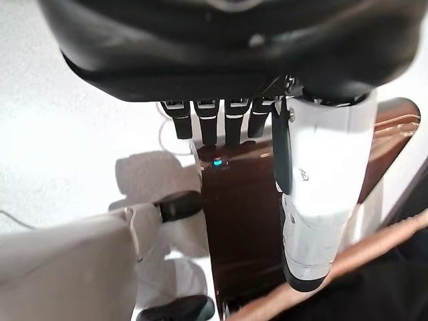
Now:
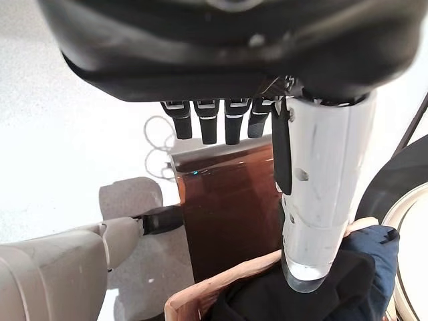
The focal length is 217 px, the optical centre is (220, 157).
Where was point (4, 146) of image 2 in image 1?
[12, 122]
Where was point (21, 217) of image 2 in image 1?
[35, 197]
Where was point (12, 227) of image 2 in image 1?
[27, 208]
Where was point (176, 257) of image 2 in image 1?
[196, 243]
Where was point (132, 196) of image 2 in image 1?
[148, 178]
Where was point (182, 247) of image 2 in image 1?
[202, 232]
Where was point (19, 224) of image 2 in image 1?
[33, 204]
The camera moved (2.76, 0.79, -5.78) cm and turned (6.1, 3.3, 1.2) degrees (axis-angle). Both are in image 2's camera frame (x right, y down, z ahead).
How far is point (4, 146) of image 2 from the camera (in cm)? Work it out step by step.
Match in image 1: (12, 122)
Lens distortion: small
Without the rotation = (12, 122) rotated by (-6.1, -3.3, -1.2) degrees = (-11, 149)
Parallax in x = -11 − 4 = -15 px
Pixels from centre = -11 − 220 = -231 px
Depth = (focal length × move right − pixels from centre × move ahead) / parallax = (217 × 2.76 − (-231) × (-5.78)) / (-15) = (598.92 − 1335.18) / (-15) = -736.26 / (-15) = 49.1 cm
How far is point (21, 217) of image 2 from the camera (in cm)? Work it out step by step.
Match in image 1: (35, 197)
Lens distortion: small
Without the rotation = (35, 197) rotated by (-6.1, -3.3, -1.2) degrees = (8, 229)
Parallax in x = 8 − 21 = -13 px
Pixels from centre = 8 − 220 = -212 px
Depth = (focal length × move right − pixels from centre × move ahead) / parallax = (217 × 2.76 − (-212) × (-5.78)) / (-13) = (598.92 − 1225.36) / (-13) = -626.44 / (-13) = 48.2 cm
